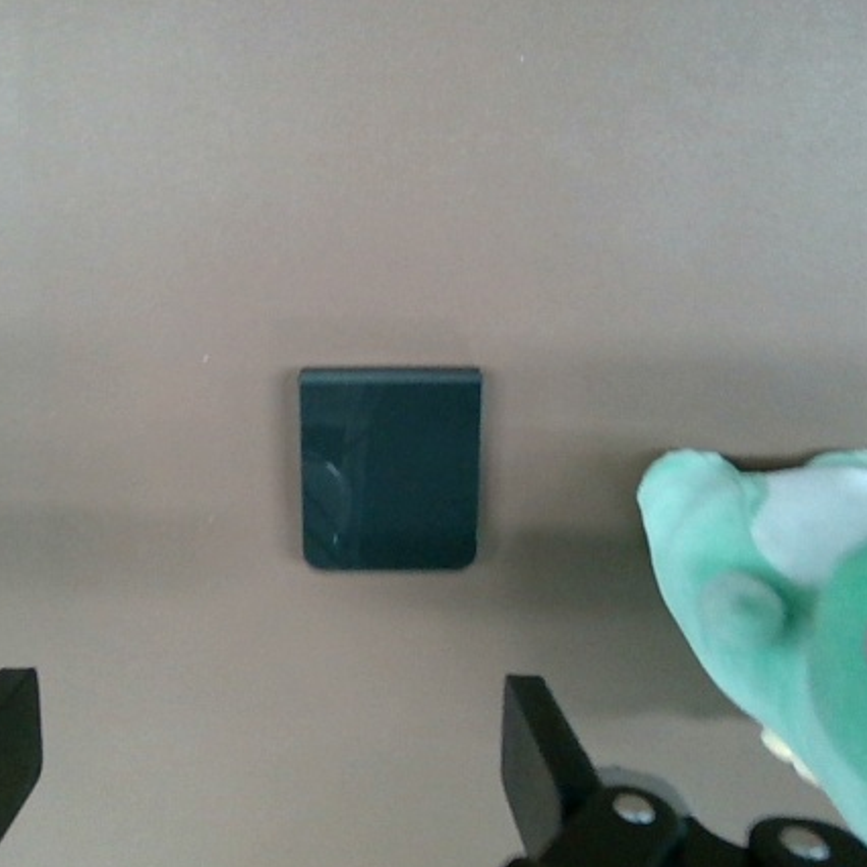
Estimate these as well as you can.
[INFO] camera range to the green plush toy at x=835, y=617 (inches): 8.0
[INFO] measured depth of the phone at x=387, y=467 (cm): 31.5
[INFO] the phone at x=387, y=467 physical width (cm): 7.2
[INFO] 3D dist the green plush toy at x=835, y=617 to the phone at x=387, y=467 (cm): 15.9
